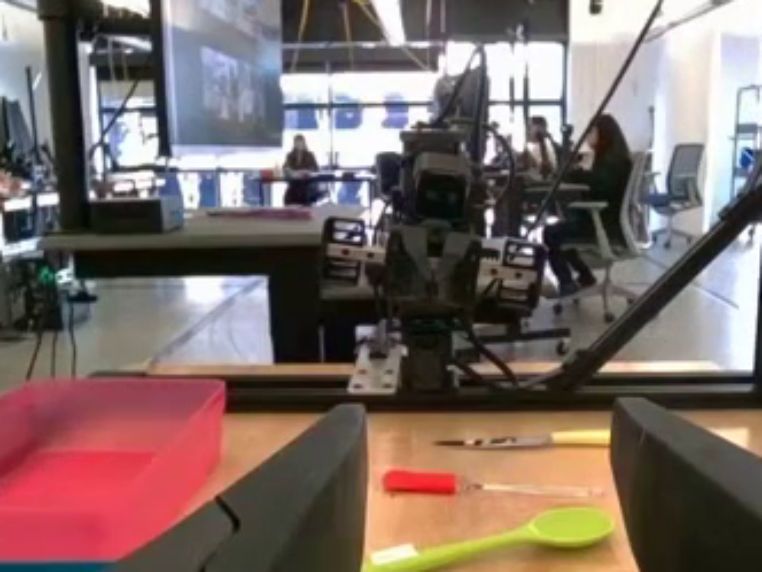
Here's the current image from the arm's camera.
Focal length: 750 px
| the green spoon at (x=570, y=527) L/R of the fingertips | right |
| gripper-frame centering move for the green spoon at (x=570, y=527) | right by 10 cm, down by 27 cm |
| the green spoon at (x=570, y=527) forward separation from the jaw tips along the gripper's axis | 33 cm |
